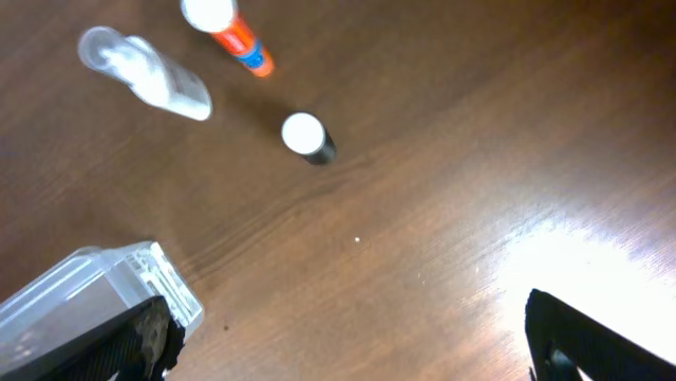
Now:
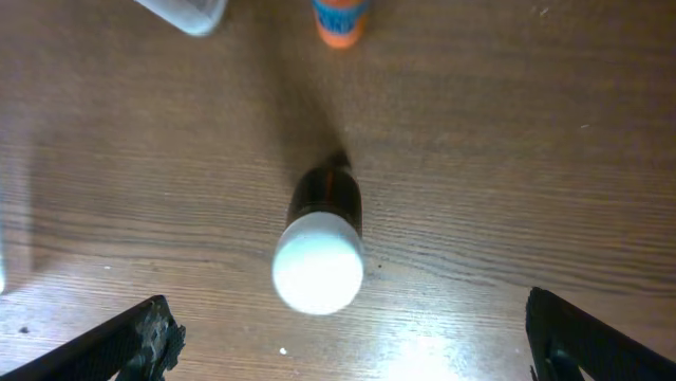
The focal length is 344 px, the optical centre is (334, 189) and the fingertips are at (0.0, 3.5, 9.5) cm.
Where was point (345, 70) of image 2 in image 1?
[278, 82]
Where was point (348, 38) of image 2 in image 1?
[267, 65]
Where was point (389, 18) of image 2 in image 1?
[279, 44]
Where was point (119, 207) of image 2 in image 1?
[229, 225]
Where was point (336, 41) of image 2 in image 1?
[264, 71]
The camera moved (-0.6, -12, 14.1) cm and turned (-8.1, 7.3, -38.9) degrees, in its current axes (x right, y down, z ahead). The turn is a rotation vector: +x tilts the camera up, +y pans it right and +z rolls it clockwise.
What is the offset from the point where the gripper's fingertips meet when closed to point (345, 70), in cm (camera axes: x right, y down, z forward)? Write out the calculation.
Match in image 1: (278, 82)
Lens distortion: small
Corrected for the turn = (278, 82) rotated by (8.1, -7.3, 38.9) degrees = (334, 0)
Disparity in y = 0 - 70 = -70 px
Pixels from centre = 0 - 189 = -189 px
Depth = (focal length * move down - pixels from centre * move ahead) / disparity = (344 * (-12) - (-189) * 14.1) / (-70) = (-4128 - (-2664.9)) / (-70) = -1463.1 / (-70) = 20.9 cm
Right of the camera = (x - centre x) * depth / focal length = (345 - 334) * 20.9 / 344 = 0.7 cm
Down from the camera = (y - centre y) * depth / focal length = (70 - 189) * 20.9 / 344 = -7.2 cm
From the fingertips = (right, down, depth) - fingertips = (0.7, -7.2, 20.9) - (0.0, 3.5, 9.5) = (0.7, -10.7, 11.4) cm
Between the fingers? no
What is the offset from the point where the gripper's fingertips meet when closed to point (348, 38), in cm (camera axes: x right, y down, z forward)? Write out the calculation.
Match in image 1: (267, 65)
Lens distortion: small
Corrected for the turn = (267, 65) rotated by (8.1, -7.3, 38.9) degrees = (337, -24)
Disparity in y = -24 - 38 = -62 px
Pixels from centre = -24 - 189 = -213 px
Depth = (focal length * move down - pixels from centre * move ahead) / disparity = (344 * (-12) - (-213) * 14.1) / (-62) = (-4128 - (-3003.3)) / (-62) = -1124.7 / (-62) = 18.1 cm
Right of the camera = (x - centre x) * depth / focal length = (348 - 334) * 18.1 / 344 = 0.7 cm
Down from the camera = (y - centre y) * depth / focal length = (38 - 189) * 18.1 / 344 = -7.9 cm
From the fingertips = (right, down, depth) - fingertips = (0.7, -7.9, 18.1) - (0.0, 3.5, 9.5) = (0.7, -11.4, 8.6) cm
Between the fingers? no
